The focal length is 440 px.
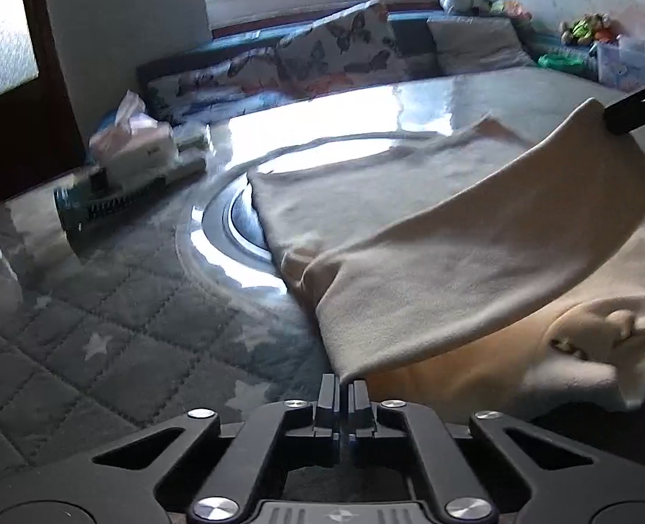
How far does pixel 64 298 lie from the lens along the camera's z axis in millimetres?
302

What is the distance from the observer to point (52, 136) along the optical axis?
1.987 meters

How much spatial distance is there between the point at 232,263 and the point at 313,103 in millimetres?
426

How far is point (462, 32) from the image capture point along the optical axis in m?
2.147

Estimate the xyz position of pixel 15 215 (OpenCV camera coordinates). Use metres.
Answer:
(-0.428, -0.069, 0.491)

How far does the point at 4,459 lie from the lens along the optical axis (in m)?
0.178

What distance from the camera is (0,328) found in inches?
11.12

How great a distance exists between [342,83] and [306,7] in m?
1.014

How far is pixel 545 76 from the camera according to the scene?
727mm

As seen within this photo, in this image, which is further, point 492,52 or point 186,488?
point 492,52

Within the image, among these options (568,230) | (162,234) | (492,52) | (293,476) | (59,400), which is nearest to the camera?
(293,476)

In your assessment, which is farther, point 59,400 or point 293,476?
point 59,400

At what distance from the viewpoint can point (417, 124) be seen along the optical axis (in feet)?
1.692

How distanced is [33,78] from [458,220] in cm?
248.2

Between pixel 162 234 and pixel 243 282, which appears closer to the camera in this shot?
pixel 243 282

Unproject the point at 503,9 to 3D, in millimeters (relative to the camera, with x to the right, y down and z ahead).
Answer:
(1177, -1700, 2349)

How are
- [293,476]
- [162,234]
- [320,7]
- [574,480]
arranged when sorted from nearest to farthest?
[574,480] → [293,476] → [162,234] → [320,7]

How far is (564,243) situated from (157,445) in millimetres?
192

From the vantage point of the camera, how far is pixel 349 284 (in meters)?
0.211

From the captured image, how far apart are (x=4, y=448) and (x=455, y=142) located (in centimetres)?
47.8

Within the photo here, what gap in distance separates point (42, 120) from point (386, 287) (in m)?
2.457

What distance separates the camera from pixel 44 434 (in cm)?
19.4

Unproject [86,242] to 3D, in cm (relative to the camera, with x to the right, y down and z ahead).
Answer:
(-22.8, -2.1, 37.5)
